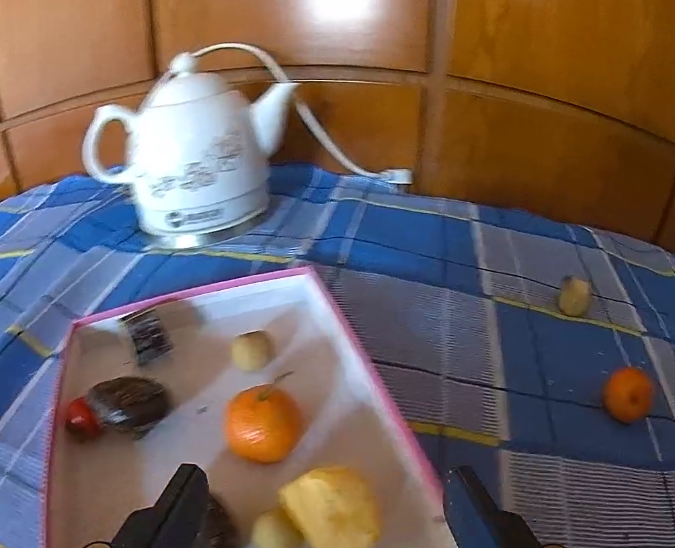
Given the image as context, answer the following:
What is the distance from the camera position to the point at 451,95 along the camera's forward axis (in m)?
0.489

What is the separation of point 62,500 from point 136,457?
5.4 cm

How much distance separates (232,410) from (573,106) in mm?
541

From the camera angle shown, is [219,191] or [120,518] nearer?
[120,518]

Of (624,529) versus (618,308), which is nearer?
(624,529)

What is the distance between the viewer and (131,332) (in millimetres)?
246

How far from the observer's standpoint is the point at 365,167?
1.851 ft

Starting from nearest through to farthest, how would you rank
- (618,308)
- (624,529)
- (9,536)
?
(9,536)
(624,529)
(618,308)

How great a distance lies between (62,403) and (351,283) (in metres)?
0.243

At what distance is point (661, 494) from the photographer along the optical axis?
7.17 inches

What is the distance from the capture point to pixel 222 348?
27.8 cm

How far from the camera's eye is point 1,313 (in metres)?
0.310

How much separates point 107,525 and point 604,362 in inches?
14.84

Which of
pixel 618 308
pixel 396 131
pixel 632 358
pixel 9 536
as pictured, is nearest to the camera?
pixel 9 536

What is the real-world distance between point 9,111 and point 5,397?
65.1cm

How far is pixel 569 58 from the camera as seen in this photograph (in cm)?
41.9

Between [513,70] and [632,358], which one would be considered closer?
[632,358]

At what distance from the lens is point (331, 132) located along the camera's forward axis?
0.543m

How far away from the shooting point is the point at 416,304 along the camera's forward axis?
0.333 m

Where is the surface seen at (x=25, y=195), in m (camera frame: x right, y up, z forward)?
(-0.579, 0.185, 0.612)

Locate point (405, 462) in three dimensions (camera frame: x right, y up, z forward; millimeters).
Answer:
(35, -92, 188)

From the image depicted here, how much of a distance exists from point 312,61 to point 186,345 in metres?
0.402

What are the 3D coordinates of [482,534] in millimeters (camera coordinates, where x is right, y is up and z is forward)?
(34, -58, 76)
